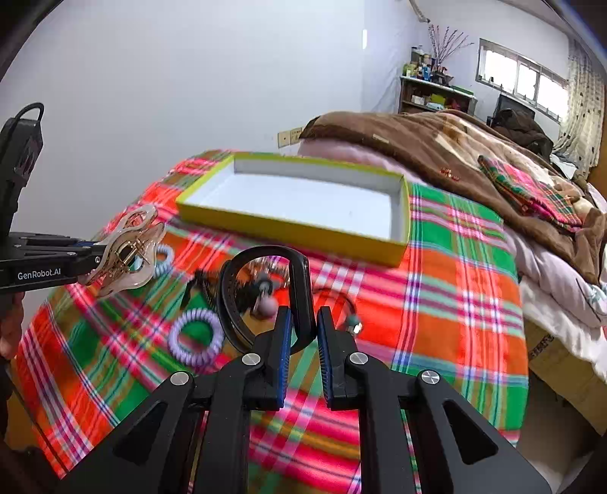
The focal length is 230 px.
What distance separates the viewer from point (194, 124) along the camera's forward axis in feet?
2.654

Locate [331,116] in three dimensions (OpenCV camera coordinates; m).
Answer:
(0.079, -0.367, 0.538)

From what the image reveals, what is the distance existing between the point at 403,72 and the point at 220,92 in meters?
1.857

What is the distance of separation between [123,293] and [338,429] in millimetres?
248

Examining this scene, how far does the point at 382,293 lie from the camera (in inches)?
7.83

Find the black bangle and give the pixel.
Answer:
(262, 293)

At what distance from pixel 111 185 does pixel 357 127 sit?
907mm

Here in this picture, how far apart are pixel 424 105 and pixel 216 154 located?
2.186 meters

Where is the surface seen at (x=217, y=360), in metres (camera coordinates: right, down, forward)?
(-0.064, 0.080, 0.158)

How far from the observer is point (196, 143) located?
0.867 meters

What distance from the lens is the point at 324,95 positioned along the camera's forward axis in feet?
3.931

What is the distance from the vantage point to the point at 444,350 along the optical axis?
0.504 feet

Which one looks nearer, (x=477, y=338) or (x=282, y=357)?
(x=282, y=357)

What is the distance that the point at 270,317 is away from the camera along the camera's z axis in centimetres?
18.6

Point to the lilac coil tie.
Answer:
[195, 336]

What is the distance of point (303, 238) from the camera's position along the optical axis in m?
0.233

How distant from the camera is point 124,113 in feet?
1.831

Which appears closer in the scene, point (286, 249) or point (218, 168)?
point (286, 249)

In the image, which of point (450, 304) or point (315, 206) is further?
point (315, 206)
